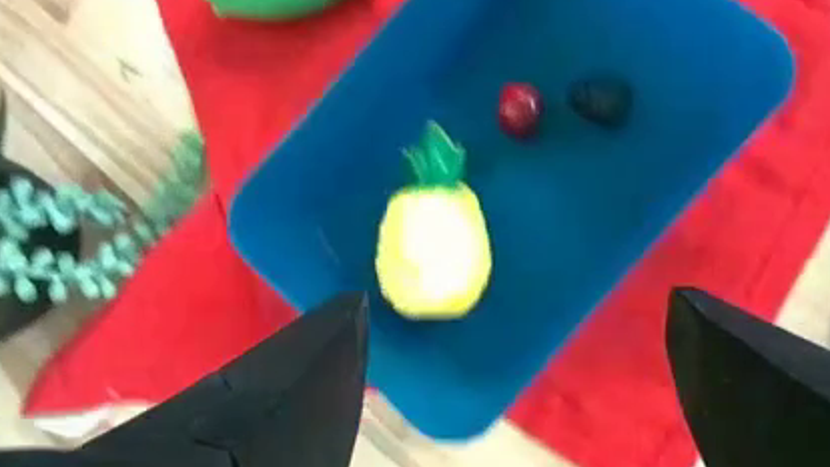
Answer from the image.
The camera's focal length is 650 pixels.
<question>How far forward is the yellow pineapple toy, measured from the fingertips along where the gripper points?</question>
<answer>13.0cm.</answer>
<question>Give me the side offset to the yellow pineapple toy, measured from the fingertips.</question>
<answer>Left by 2.2cm.</answer>
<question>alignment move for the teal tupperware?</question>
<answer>Right by 7.3cm, up by 3.1cm.</answer>
